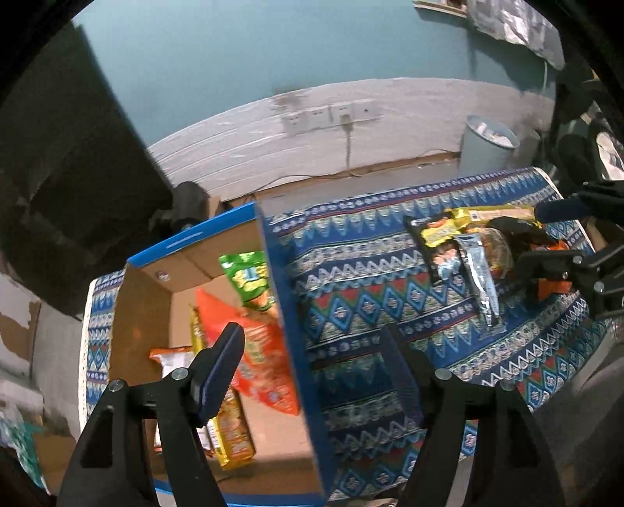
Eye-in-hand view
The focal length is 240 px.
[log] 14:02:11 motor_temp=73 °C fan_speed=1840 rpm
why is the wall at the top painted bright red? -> it isn't red, the wall at the top is a pale blue-green.
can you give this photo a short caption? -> robot grippers over a box of snacks
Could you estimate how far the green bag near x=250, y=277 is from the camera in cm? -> 28.0 centimeters
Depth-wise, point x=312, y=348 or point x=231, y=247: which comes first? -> point x=312, y=348
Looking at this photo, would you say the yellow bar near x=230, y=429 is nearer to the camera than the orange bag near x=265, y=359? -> no
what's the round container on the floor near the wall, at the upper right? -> it's a pale grey-blue bin.
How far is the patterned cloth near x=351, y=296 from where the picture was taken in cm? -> 29.4 centimeters
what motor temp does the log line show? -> the log line shows a motor temp of 73 °C.
